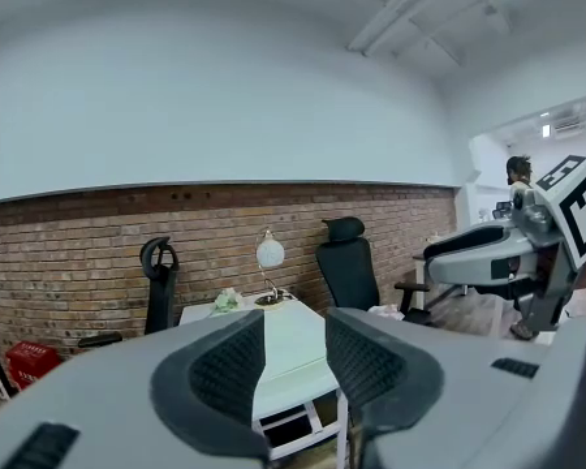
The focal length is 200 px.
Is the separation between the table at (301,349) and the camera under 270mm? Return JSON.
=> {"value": false}
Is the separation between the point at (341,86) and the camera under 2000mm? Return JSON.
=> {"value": true}
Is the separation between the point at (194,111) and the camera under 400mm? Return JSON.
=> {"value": false}
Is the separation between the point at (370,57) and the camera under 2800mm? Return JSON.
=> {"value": true}
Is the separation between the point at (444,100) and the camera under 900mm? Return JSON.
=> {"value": false}
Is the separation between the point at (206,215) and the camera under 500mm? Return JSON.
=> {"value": false}
